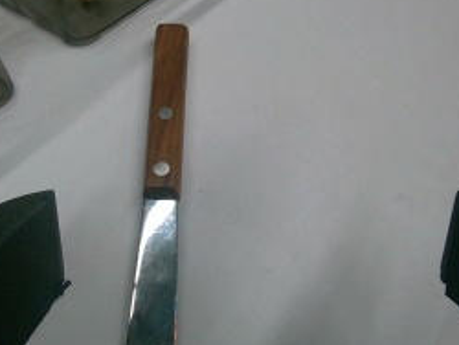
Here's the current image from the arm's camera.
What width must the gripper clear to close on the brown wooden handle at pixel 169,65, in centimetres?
approximately 1.3 cm
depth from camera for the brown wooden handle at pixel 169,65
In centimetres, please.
approximately 17.7 cm
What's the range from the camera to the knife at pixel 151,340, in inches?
approximately 4.6 in
